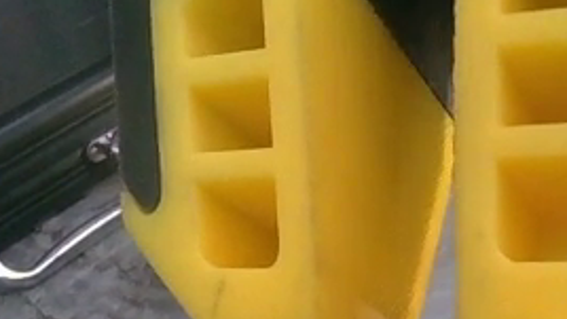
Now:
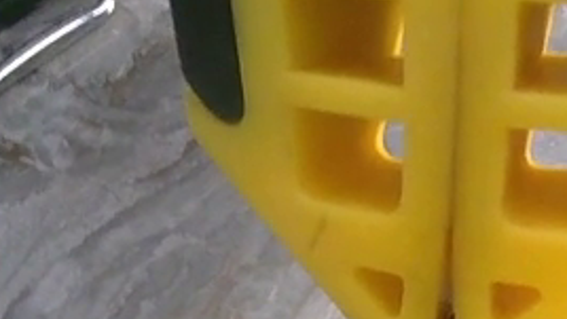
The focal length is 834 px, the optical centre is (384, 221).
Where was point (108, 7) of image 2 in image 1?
hidden
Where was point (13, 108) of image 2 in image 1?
[61, 290]
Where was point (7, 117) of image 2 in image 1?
[55, 298]
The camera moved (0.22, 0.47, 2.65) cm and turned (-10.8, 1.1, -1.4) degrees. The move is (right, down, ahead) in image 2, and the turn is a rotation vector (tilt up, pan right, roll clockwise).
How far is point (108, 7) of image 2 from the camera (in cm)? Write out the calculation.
In image 1: hidden, so can't triangulate
Depth by eye ≈ 41.0 cm
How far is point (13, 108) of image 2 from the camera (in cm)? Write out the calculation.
In image 1: (61, 290)
Lens distortion: small
Corrected for the turn = (61, 290) rotated by (10.8, -1.1, 1.4) degrees = (42, 124)
Shift in x = 42 - 13 = 29 px
Pixels from centre = 42 - 384 = -342 px
Depth = (focal length × move right - pixels from centre × move ahead) / shift = (834 × 0.22 - (-342) × 2.65) / 29 = (183.48 - (-906.3)) / 29 = 1089.78 / 29 = 37.6 cm
